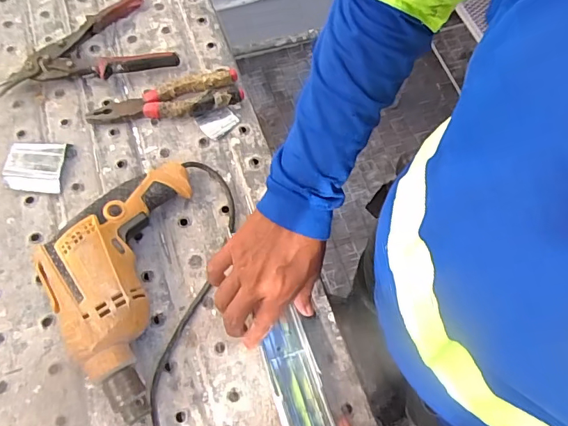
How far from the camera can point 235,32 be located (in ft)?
5.184

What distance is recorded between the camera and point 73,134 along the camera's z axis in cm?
57.7

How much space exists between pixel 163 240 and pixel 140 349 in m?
0.119

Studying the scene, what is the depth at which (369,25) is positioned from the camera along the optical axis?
13.76 inches

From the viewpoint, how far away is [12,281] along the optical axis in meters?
0.501

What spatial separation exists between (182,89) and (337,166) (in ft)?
0.967

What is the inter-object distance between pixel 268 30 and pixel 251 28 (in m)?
0.065

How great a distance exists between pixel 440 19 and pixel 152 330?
0.401m

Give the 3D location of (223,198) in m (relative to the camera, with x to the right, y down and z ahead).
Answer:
(-0.073, -0.018, 0.544)

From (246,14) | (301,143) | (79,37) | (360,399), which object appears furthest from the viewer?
(246,14)

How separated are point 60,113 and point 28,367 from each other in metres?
0.313

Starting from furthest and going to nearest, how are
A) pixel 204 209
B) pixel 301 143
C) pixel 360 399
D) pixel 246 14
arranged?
pixel 246 14
pixel 204 209
pixel 360 399
pixel 301 143

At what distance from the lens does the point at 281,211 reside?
0.426 meters

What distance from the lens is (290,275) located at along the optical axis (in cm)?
41.8

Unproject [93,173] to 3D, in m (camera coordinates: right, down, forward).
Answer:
(-0.230, -0.048, 0.555)

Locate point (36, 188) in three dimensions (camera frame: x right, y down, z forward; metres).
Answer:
(-0.290, -0.028, 0.540)

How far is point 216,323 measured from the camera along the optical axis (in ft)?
1.588

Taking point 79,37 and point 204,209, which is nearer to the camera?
point 204,209

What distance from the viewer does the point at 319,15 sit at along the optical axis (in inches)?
63.84

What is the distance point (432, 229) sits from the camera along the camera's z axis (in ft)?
0.942

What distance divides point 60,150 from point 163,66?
17.2cm

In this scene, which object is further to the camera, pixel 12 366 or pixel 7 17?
pixel 7 17

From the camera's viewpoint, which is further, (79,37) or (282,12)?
(282,12)
